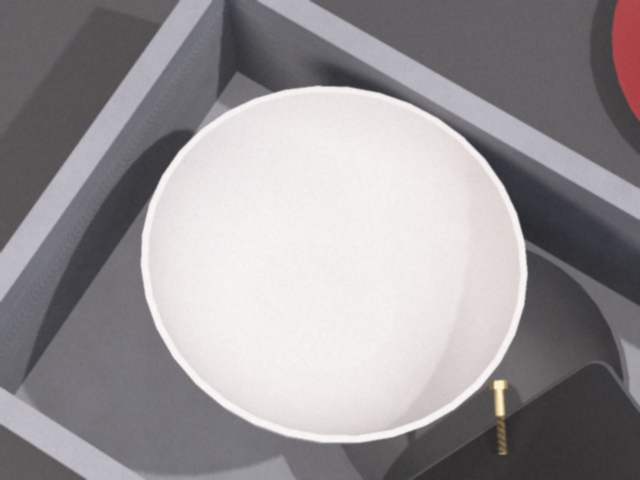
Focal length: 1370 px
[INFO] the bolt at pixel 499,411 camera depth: 26.7 inches
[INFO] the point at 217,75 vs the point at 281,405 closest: The point at 281,405
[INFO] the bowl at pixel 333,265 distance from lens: 28.6 inches
